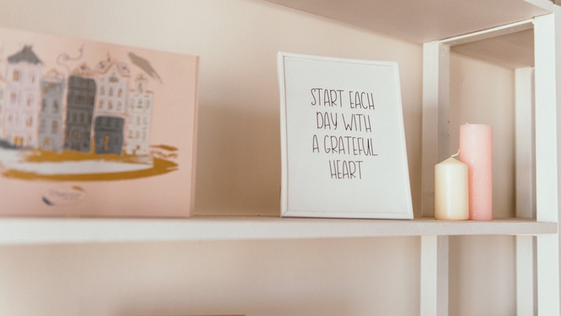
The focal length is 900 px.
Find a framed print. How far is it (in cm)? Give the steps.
Position in the image: (342, 139)
Endpoints: (325, 58), (359, 217)
Size in pixels = sqrt((359 - 325)**2 + (217 - 58)**2) = 163 px
Actual size ~ 28.9 cm
Depth = focal length * actual size / size in pixels = 900 * 28.9 / 163 = 159.6 cm
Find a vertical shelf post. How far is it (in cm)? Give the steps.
Position in the image: (433, 118)
Endpoints: (428, 216), (438, 41)
Size in pixels = sqrt((438 - 428)**2 + (216 - 41)**2) = 175 px
Actual size ~ 40.1 cm
Depth = focal length * actual size / size in pixels = 900 * 40.1 / 175 = 206.2 cm
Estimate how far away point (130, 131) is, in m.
1.34
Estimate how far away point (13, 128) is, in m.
1.26
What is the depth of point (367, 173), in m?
1.60
